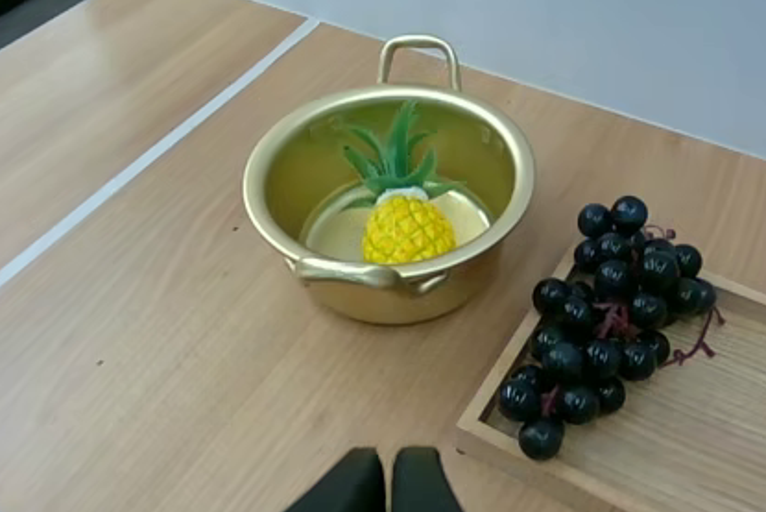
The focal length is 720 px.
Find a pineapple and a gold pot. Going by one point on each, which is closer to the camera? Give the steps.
Pineapple: pixel (406, 230), depth ≈ 39.6 cm
Gold pot: pixel (296, 170), depth ≈ 44.3 cm
Depths: 39.6 < 44.3
Closer: pineapple
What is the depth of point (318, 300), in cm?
43.5
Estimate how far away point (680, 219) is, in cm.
48.2
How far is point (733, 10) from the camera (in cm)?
45.8
